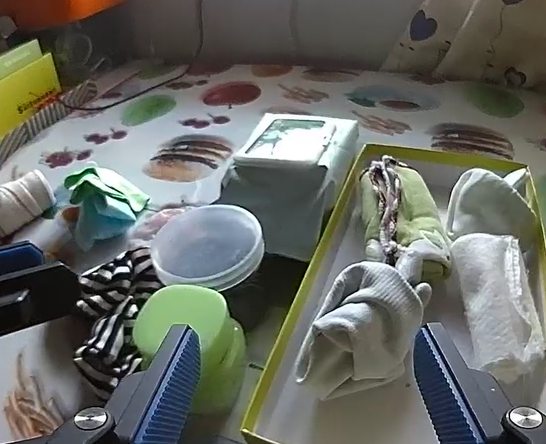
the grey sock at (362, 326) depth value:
21.0cm.
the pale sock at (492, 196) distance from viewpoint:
28.5cm.
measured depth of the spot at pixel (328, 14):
66.5cm.
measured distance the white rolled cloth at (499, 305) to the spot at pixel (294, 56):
61.8cm.
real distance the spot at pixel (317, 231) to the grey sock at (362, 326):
9.2cm.
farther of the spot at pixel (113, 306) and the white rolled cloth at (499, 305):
The spot at pixel (113, 306).
